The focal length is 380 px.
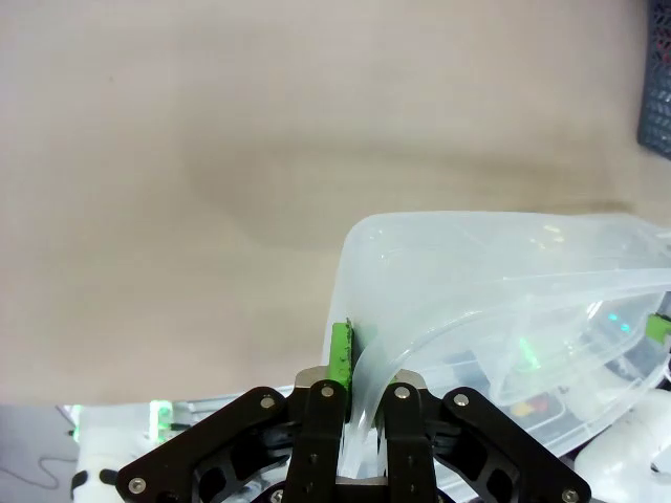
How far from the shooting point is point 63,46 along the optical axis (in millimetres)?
199

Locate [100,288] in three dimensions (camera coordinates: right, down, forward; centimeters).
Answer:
(-21.6, 2.9, 30.2)

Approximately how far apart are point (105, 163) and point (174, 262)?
105mm

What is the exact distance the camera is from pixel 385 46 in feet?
0.88

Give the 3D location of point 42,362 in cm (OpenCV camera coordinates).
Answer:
(-32.5, 11.6, 32.0)

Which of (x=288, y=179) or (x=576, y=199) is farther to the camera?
(x=576, y=199)

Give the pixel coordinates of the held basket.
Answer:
[502, 292]

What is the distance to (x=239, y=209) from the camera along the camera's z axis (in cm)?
30.5

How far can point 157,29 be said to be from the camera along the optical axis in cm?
21.8

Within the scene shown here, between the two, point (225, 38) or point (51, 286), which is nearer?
point (225, 38)

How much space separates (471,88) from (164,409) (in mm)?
614

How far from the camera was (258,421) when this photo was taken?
9.6 centimetres

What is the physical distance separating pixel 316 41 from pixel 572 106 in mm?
286

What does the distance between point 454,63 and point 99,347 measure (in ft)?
1.42

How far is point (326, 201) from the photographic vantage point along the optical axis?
32.2 cm

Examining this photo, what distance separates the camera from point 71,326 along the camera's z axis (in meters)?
0.31

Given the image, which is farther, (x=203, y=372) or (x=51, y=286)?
(x=203, y=372)

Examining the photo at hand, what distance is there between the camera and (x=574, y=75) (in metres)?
0.32
